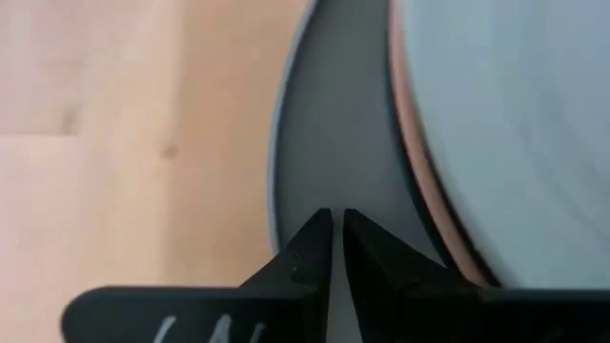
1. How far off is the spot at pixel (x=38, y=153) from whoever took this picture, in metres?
0.129 metres or so.
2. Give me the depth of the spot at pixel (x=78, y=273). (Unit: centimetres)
Depth: 12.5 centimetres.
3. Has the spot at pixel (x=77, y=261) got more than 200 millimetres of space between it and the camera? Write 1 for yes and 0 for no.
0
